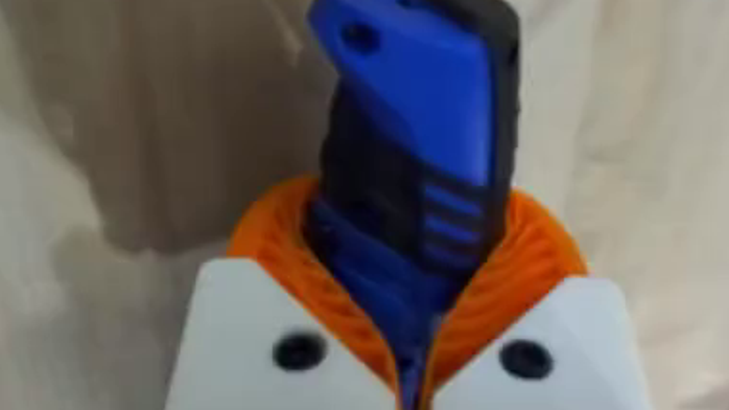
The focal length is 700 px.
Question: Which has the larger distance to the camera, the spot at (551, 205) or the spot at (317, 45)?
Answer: The spot at (551, 205)

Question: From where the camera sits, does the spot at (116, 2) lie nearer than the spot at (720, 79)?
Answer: Yes

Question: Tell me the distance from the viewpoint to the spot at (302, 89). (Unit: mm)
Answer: 194 millimetres

